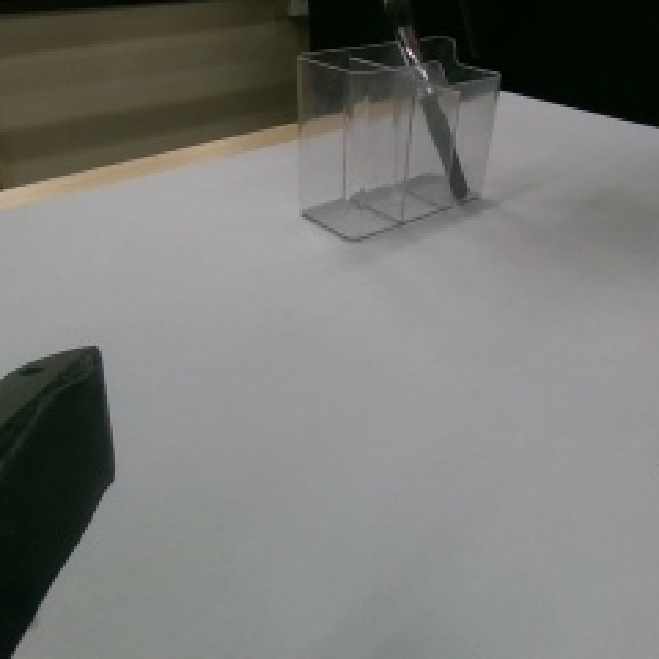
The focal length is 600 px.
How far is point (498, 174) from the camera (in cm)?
47.3
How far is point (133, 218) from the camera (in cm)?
39.6
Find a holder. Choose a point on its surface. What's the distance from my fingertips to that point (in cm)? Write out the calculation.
Where the fingertips would meet: at (380, 369), depth: about 11.4 cm
Holder: at (396, 119), depth: about 34.3 cm
Ahead = object depth - fingertip depth = 34.3 - 11.4 = 22.9 cm
Right of the fingertips: about 2.9 cm
Down from the fingertips: about -12.9 cm
Straight-line distance = sqrt(ahead^2 + right^2 + down^2) = sqrt(22.9^2 + 2.9^2 + (-12.9)^2) = 26.4 cm
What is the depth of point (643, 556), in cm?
19.3
